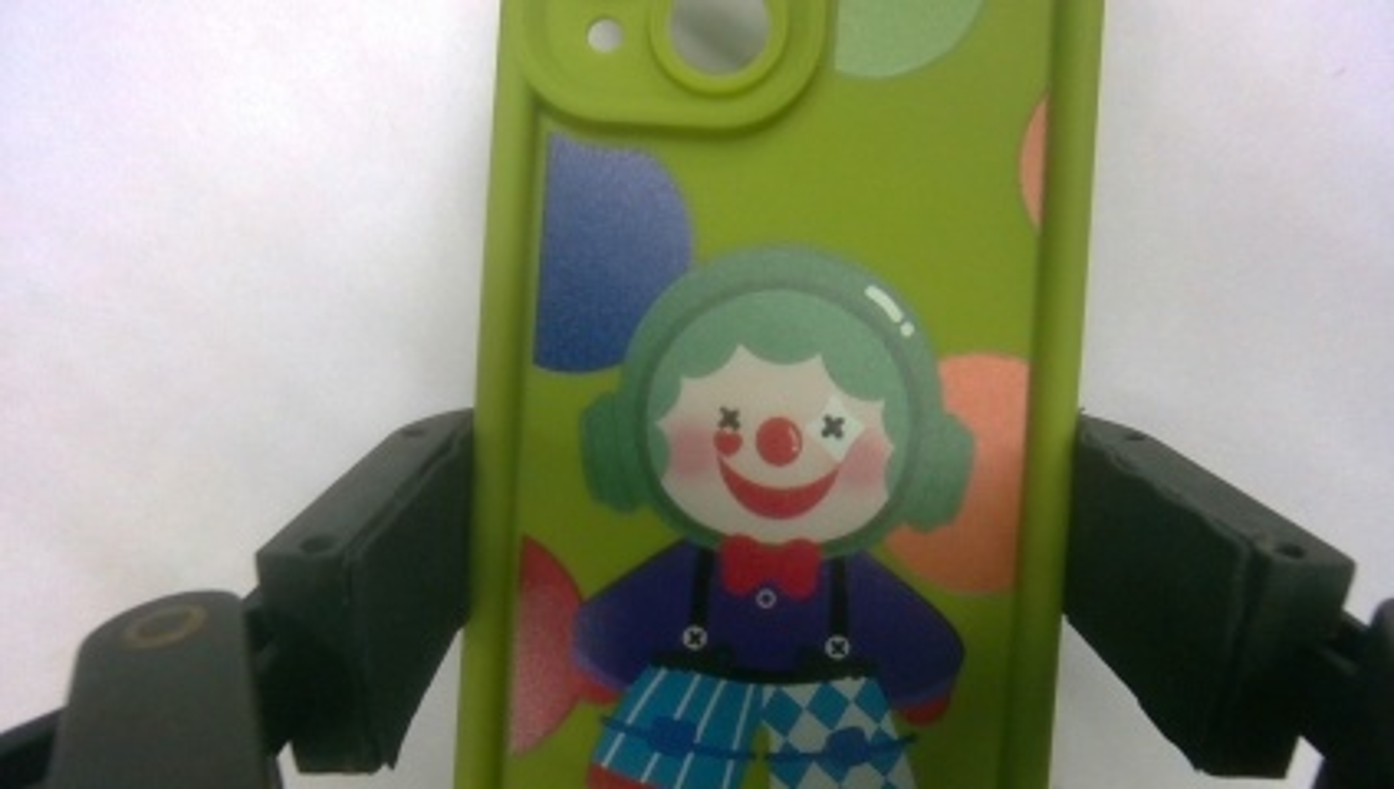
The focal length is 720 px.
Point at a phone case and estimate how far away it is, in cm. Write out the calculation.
Pixel: (787, 244)
Edges: (482, 378), (1073, 410)
Apparent size = √((1073 - 482)² + (410 - 378)²) = 592 px
Real size ≈ 6.6 cm
Distance = focal length × real size / apparent size = 720 × 6.6 / 592 = 8.0 cm
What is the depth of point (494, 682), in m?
0.082
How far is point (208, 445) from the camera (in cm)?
11.9
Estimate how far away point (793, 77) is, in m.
0.079
